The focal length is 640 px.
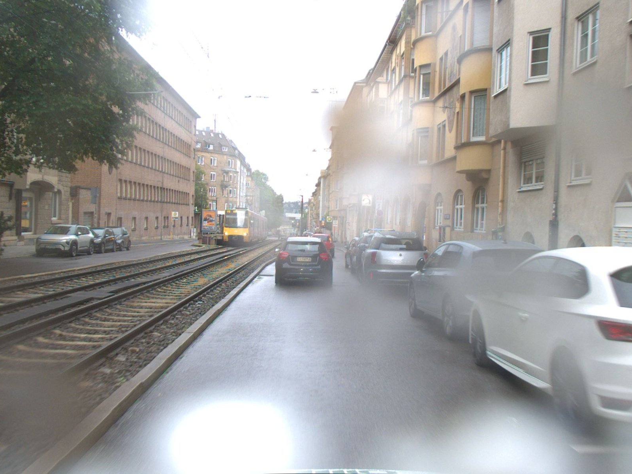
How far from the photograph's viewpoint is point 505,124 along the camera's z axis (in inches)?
723

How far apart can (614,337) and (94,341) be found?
23.8ft

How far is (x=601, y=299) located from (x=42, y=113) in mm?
20774

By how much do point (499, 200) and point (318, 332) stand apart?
13.7 m

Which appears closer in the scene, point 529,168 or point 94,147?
point 529,168

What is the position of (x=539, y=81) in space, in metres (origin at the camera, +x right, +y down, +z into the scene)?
(6.05, -4.01, 17.24)

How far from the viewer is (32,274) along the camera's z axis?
65.8 feet

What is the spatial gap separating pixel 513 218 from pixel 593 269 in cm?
1577

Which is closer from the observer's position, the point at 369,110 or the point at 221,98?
the point at 221,98

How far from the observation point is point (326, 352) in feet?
27.4

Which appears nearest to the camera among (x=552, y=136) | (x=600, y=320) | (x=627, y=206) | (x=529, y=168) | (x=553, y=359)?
(x=600, y=320)

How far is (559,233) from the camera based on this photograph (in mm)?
16308

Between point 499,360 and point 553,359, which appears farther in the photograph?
point 499,360

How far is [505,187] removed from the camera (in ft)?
70.2

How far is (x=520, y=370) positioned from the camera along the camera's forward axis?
640 cm

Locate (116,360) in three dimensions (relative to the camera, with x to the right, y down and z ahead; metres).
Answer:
(-2.41, 1.42, 7.71)

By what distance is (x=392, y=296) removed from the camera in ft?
53.6

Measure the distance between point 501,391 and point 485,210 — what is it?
18.2 metres

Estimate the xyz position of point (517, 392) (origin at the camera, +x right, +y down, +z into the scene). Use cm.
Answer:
(201, 148, 637)

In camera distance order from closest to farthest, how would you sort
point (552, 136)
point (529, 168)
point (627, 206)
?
point (627, 206), point (552, 136), point (529, 168)

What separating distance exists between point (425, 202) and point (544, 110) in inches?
763

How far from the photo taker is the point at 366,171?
65.3 m

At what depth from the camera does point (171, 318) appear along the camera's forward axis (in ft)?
37.4
